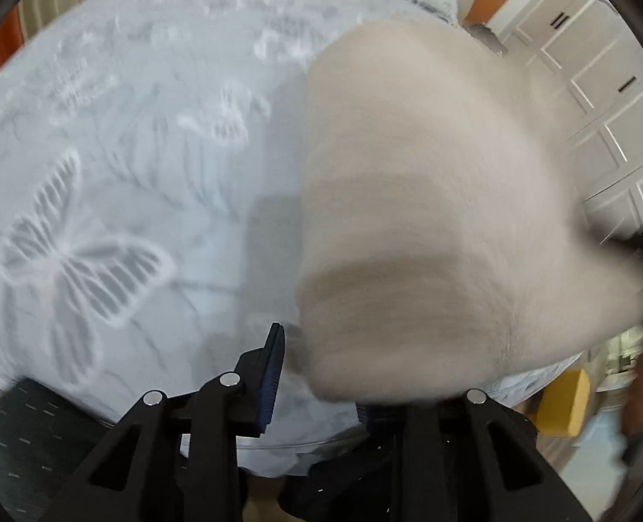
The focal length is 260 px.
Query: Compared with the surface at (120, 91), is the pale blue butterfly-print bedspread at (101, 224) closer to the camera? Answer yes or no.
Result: yes
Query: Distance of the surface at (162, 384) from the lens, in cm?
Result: Estimated at 10.5 centimeters.
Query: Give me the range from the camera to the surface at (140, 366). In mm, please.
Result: Close to 104 millimeters.
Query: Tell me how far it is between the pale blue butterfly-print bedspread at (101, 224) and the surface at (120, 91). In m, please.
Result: About 0.145 meters apart.
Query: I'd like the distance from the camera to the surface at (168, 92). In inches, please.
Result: It's roughly 6.4 inches from the lens.
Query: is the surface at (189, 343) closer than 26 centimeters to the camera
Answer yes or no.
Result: yes
